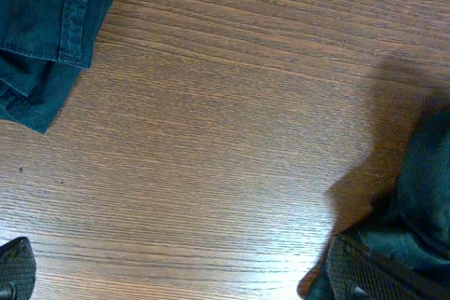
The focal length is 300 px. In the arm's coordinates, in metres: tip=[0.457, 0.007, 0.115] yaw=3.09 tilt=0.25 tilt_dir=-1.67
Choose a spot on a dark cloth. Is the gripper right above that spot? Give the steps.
Dark cloth: at (423, 231)
Spot straight below the gripper: (180, 157)
Gap right in the image ≈ 0.175 m
Gap up in the image ≈ -0.050 m
Image right, in the arm's axes = (cos(yaw), sin(yaw)) = (cos(3.09), sin(3.09)) = (-0.999, 0.052)
Image up, in the arm's axes = (-sin(yaw), cos(yaw)) = (-0.052, -0.999)
Move = gap right * image right + gap up * image up = 0.175 * (-0.999, 0.052) + (-0.050) * (-0.052, -0.999) = (-0.172, 0.059) m
New position = tip + move = (0.457, 0.007) + (-0.172, 0.059) = (0.285, 0.066) m
Distance to move = sqrt((-0.172)^2 + 0.059^2) = 0.182 m
Lined up (within 0.02 m)? 0.182 >= 0.02, so no
